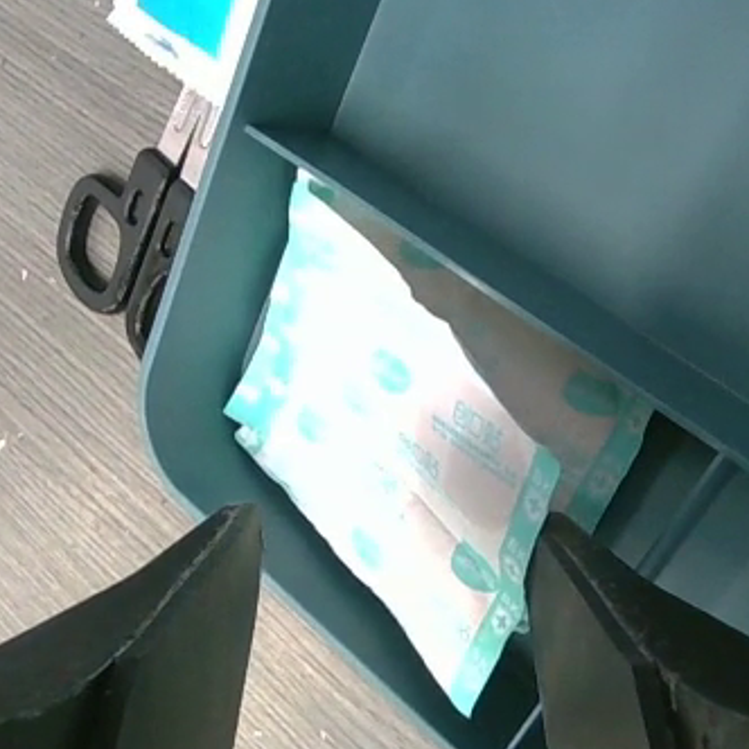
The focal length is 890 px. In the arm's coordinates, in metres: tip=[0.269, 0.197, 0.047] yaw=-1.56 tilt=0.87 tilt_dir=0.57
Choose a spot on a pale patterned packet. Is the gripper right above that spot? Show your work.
Pale patterned packet: pixel (391, 445)
Where the gripper would land: (431, 510)
Error right in the picture ≈ -0.011 m
Error up in the picture ≈ 0.010 m
Picture right, in the arm's axes = (cos(yaw), sin(yaw)) = (cos(-1.56), sin(-1.56)) = (0.011, -1.000)
Picture up, in the arm's axes = (-sin(yaw), cos(yaw)) = (1.000, 0.011)
Move = error right · picture right + error up · picture up = -0.011 · (0.011, -1.000) + 0.010 · (1.000, 0.011) = (0.010, 0.011) m
Target = tip + move = (0.269, 0.197) + (0.010, 0.011) = (0.279, 0.208) m
Distance to move = √(0.010² + 0.011²) = 0.015 m
Lined up (within 0.02 m)? 0.015 < 0.02, so yes
